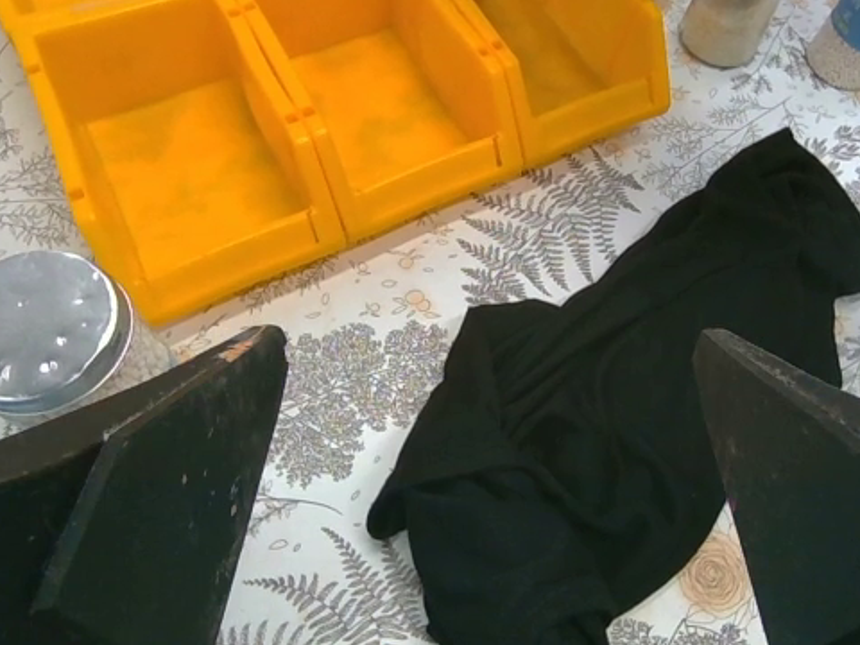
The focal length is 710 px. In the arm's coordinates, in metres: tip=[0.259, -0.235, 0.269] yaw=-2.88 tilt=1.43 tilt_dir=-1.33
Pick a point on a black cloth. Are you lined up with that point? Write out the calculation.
Black cloth: pixel (552, 488)
Where the gripper would land, going straight down: (427, 533)
Gap right in the picture ≈ 0.060 m
Gap up in the picture ≈ 0.024 m
Picture right, in the arm's axes = (cos(yaw), sin(yaw)) = (cos(-2.88), sin(-2.88)) = (-0.966, -0.259)
Picture up, in the arm's axes = (-sin(yaw), cos(yaw)) = (0.259, -0.966)
Move = gap right × picture right + gap up × picture up = 0.060 × (-0.966, -0.259) + 0.024 × (0.259, -0.966) = (-0.052, -0.039) m
Goal = tip + move = (0.259, -0.235) + (-0.052, -0.039) = (0.207, -0.274) m
Distance to move = √((-0.052)² + (-0.039)²) = 0.065 m
Lined up (within 0.02 m)? 0.065 ≥ 0.02, so no
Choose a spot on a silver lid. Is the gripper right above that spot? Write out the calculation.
Silver lid: pixel (34, 334)
Where the gripper would land, going straight down: (427, 533)
Gap right in the picture ≈ -0.142 m
Gap up in the picture ≈ 0.039 m
Picture right, in the arm's axes = (cos(yaw), sin(yaw)) = (cos(-2.88), sin(-2.88)) = (-0.966, -0.259)
Picture up, in the arm's axes = (-sin(yaw), cos(yaw)) = (0.259, -0.966)
Move = gap right × picture right + gap up × picture up = -0.142 × (-0.966, -0.259) + 0.039 × (0.259, -0.966) = (0.147, -0.001) m
Goal = tip + move = (0.259, -0.235) + (0.147, -0.001) = (0.406, -0.236) m
Distance to move = √(0.147² + (-0.001)²) = 0.147 m
Lined up (within 0.02 m)? 0.147 ≥ 0.02, so no
